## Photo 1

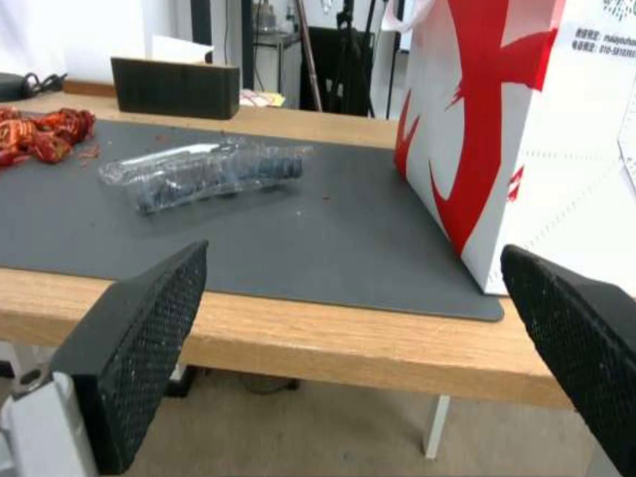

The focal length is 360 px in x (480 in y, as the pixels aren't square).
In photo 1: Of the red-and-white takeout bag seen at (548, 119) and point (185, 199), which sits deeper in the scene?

point (185, 199)

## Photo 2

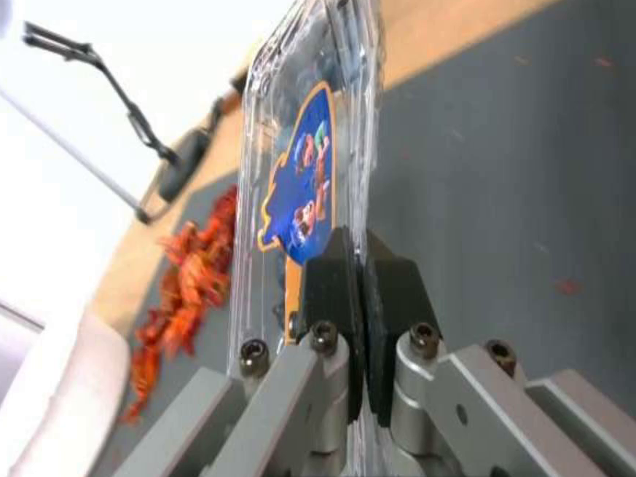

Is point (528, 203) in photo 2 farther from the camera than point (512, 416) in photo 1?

no

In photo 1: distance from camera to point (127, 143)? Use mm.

556mm

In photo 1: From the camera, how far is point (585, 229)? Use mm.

290mm

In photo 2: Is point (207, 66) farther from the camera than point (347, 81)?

yes

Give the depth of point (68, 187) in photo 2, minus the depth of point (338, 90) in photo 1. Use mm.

-936mm

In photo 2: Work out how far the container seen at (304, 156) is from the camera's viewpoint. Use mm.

176mm

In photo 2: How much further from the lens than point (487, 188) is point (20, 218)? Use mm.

785mm

